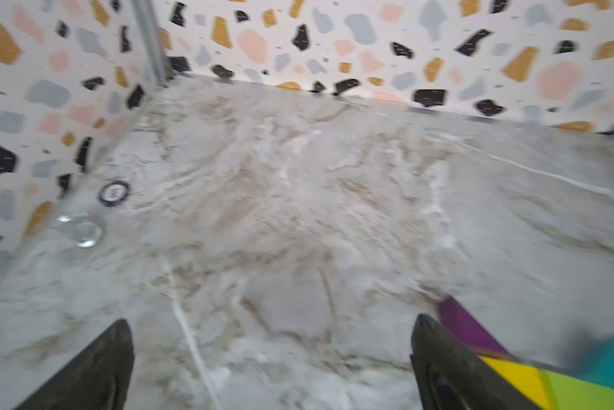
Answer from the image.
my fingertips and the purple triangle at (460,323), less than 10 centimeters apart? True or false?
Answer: false
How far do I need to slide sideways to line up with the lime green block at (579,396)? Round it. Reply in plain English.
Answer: To be in line with the lime green block at (579,396), the fingertips should slide 26 centimeters right.
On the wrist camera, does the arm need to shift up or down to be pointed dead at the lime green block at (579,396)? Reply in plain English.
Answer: To aim directly at the lime green block at (579,396), the end effector must shift, in its own camera frame, down.
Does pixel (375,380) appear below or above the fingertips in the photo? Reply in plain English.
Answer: In the photo, pixel (375,380) is below the fingertips.
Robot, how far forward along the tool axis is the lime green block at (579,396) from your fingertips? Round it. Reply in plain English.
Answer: The remaining forward travel before the fingers are even with the lime green block at (579,396) is 7 centimeters.
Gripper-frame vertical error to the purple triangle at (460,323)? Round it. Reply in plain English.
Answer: The gripper's vertical error to the purple triangle at (460,323), expressed in its own frame, is 14 centimeters down.
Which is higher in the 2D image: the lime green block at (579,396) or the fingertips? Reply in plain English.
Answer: The fingertips are higher in the 2D image.
